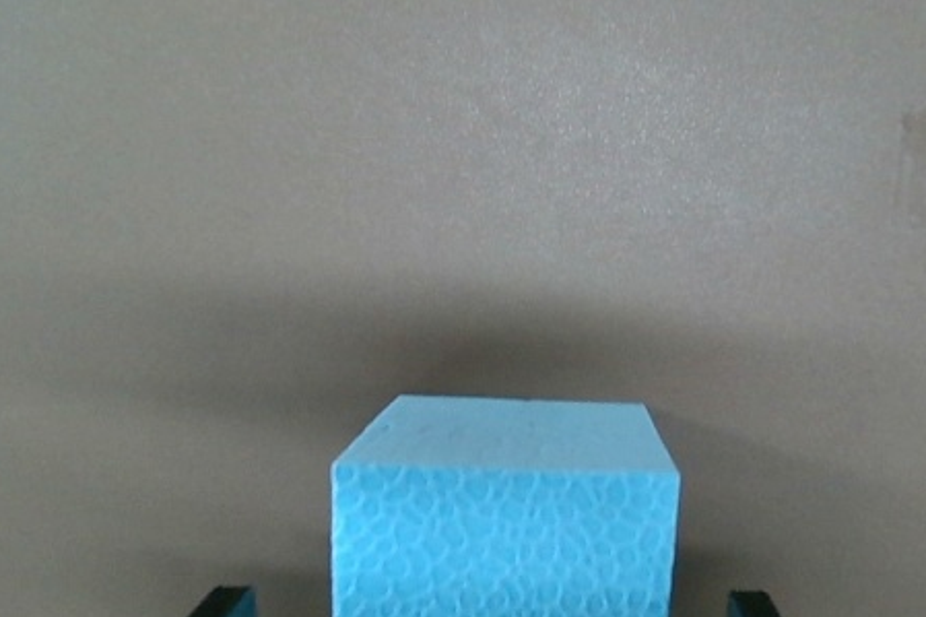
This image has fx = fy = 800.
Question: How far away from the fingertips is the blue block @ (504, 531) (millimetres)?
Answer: 38

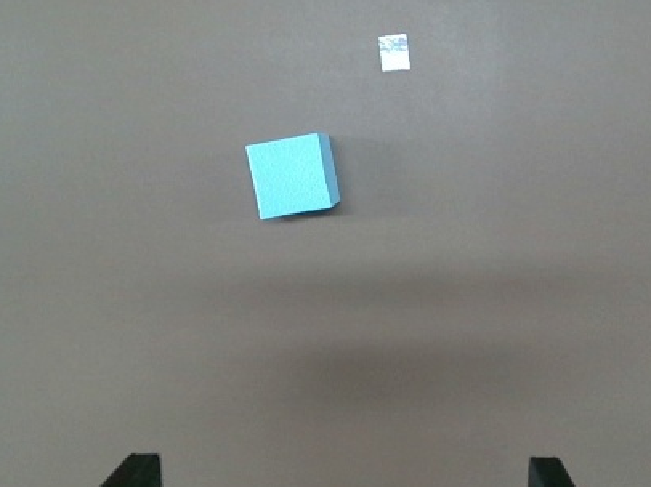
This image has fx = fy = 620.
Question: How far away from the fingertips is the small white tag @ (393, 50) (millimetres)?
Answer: 422

